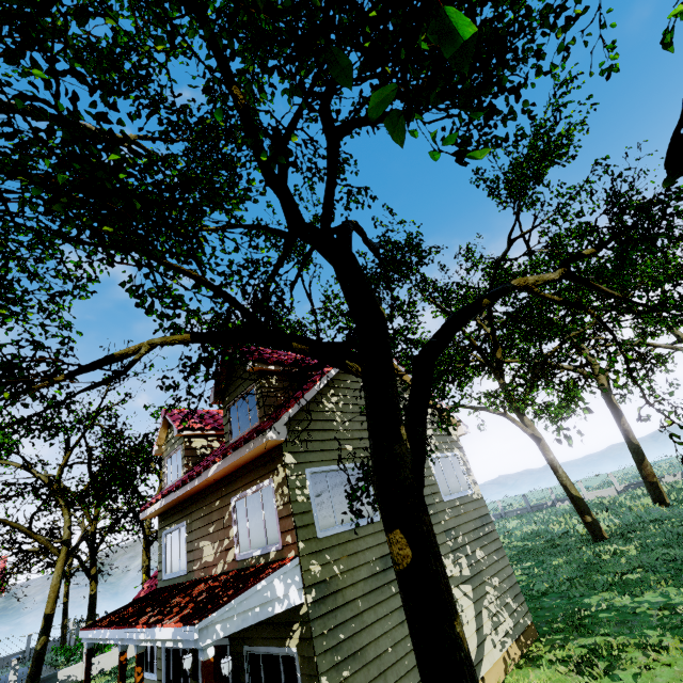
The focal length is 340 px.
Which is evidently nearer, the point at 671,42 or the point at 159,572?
the point at 671,42

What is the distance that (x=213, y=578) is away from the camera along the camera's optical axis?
813cm

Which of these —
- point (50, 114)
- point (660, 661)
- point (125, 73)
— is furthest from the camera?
point (50, 114)

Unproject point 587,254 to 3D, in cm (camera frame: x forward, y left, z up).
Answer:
(525, -378, 134)

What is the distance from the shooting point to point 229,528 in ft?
28.1

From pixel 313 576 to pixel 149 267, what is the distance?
7613mm

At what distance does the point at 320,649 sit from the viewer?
19.7 feet

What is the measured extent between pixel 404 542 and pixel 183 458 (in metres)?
10.9

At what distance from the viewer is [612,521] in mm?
22641

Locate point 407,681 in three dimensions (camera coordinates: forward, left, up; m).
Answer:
(6.76, -1.30, -6.73)

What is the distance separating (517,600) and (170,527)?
36.5 feet

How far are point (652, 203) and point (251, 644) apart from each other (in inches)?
445

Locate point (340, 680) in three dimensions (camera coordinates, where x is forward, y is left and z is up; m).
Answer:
(5.97, 0.01, -5.92)

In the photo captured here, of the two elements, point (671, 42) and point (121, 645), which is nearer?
point (671, 42)

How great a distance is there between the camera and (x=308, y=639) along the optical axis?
6066mm

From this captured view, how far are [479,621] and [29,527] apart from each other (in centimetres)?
2571

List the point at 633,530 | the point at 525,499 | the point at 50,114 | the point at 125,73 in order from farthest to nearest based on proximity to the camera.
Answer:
1. the point at 525,499
2. the point at 633,530
3. the point at 50,114
4. the point at 125,73

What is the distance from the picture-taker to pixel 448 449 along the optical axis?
12.1 meters

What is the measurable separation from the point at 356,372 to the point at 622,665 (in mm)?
10205

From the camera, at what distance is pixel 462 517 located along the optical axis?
10641 mm

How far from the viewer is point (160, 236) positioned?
25.1ft

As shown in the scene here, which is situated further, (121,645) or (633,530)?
(633,530)

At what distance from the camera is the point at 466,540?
1019 cm
